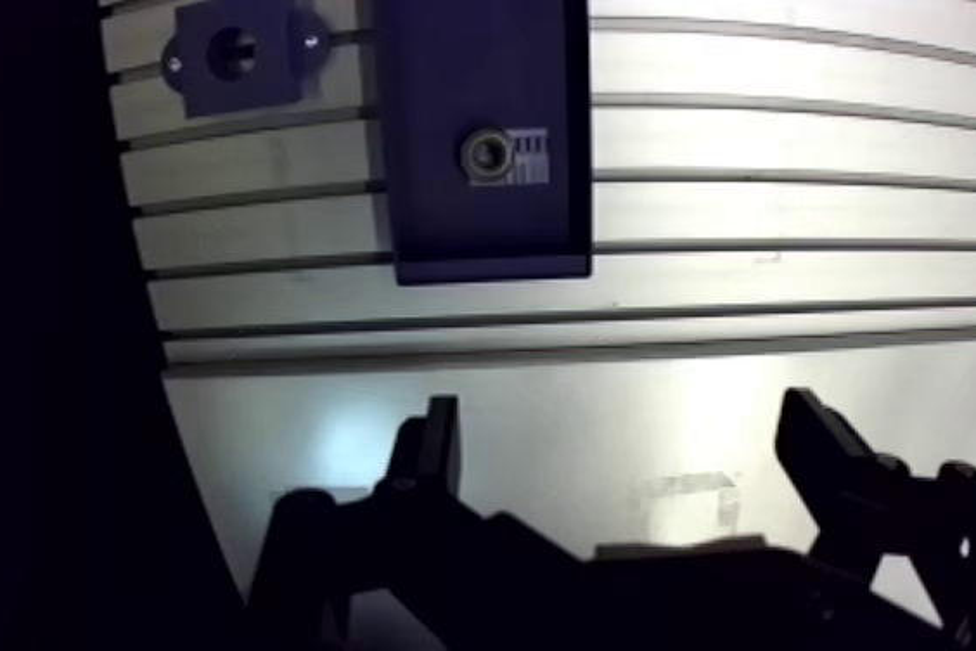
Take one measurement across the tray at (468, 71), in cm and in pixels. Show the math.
Actual span ≈ 12.7 cm
Opposite edges: (383, 143), (589, 139)
Span in pixels = √((589 - 383)² + (143 - 139)²) = 206 px
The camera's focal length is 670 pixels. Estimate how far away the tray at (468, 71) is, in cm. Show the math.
Distance = focal length × actual span / span in pixels = 670 × 12.7 / 206 = 41.3 cm
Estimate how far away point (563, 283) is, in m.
0.46
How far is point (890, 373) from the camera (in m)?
0.48
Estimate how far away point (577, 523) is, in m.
0.54
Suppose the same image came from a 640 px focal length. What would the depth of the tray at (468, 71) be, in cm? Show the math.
Distance = focal length × actual span / span in pixels = 640 × 12.7 / 206 = 39.5 cm
